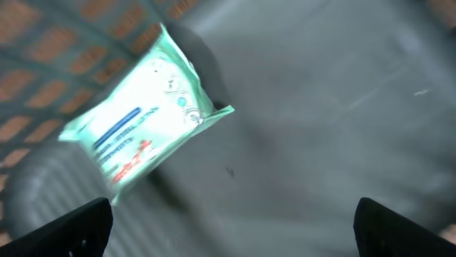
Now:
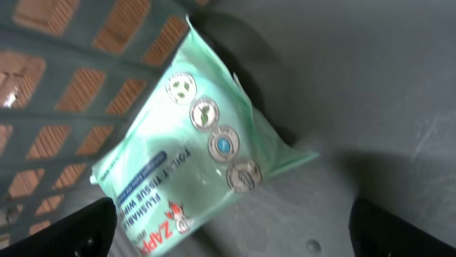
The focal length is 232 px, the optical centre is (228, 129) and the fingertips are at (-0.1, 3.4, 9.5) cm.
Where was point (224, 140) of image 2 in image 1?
[182, 98]
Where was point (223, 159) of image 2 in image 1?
[181, 109]
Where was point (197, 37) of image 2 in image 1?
[168, 38]
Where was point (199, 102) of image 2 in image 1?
[168, 77]
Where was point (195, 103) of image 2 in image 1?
[165, 77]
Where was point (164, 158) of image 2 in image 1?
[139, 112]
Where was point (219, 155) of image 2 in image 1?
[178, 107]
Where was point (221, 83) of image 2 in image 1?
[182, 67]
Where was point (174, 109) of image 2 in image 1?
[150, 80]
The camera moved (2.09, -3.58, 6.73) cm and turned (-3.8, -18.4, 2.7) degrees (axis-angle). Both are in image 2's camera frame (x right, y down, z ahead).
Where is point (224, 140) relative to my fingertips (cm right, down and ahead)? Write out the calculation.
Same point in image 1: (182, 98)
Lens distortion: small
With the camera's turn undone = (182, 98) rotated by (3.8, 18.4, -2.7) degrees = (255, 83)
Parallax in y = 83 − 140 = -57 px
Pixels from centre = 83 − 129 = -46 px
Depth = (focal length × move down − pixels from centre × move ahead) / parallax = (232 × (-3.58) − (-46) × 6.73) / (-57) = (-830.56 − (-309.58)) / (-57) = -520.98 / (-57) = 9.1 cm
Right of the camera = (x − centre x) × depth / focal length = (224 − 228) × 9.1 / 232 = -0.2 cm
Down from the camera = (y − centre y) × depth / focal length = (140 − 129) × 9.1 / 232 = 0.4 cm
Offset = (right, down, depth) − fingertips = (-0.2, 0.4, 9.1) − (-0.1, 3.4, 9.5) = (-0.1, -3.0, -0.4) cm
Between the fingers? no
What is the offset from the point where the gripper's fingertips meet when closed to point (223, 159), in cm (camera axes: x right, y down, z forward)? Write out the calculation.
Same point in image 1: (181, 109)
Lens distortion: small
With the camera's turn undone = (181, 109) rotated by (3.8, 18.4, -2.7) degrees = (255, 94)
Parallax in y = 94 − 159 = -65 px
Pixels from centre = 94 − 129 = -35 px
Depth = (focal length × move down − pixels from centre × move ahead) / parallax = (232 × (-3.58) − (-35) × 6.73) / (-65) = (-830.56 − (-235.55)) / (-65) = -595.01 / (-65) = 9.2 cm
Right of the camera = (x − centre x) × depth / focal length = (223 − 228) × 9.2 / 232 = -0.2 cm
Down from the camera = (y − centre y) × depth / focal length = (159 − 129) × 9.2 / 232 = 1.2 cm
Offset = (right, down, depth) − fingertips = (-0.2, 1.2, 9.2) − (-0.1, 3.4, 9.5) = (-0.1, -2.2, -0.3) cm
Between the fingers? no
